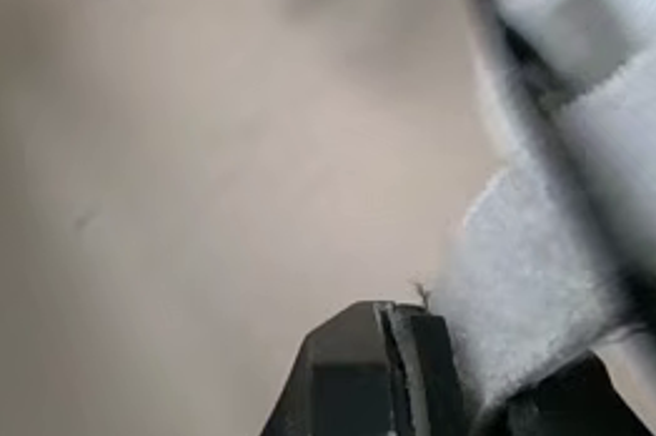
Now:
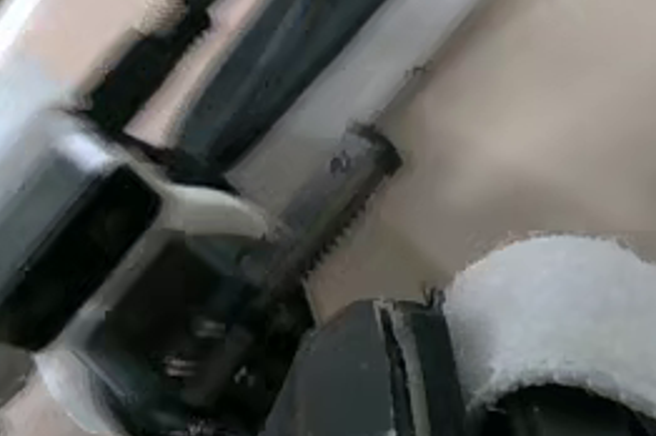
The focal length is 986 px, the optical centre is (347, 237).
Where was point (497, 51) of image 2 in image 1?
out of view
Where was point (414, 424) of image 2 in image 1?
on the gripper
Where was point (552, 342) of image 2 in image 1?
on the gripper
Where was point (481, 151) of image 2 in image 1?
out of view
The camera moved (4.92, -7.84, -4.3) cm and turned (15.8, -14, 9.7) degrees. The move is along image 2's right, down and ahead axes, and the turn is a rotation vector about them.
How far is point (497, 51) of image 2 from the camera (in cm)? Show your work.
Same point in image 1: out of view, so can't triangulate
Estimated depth ≈ 30.9 cm
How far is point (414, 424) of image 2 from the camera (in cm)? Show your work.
Same point in image 1: it moves with the camera, so can't triangulate
Estimated depth ≈ 6.7 cm
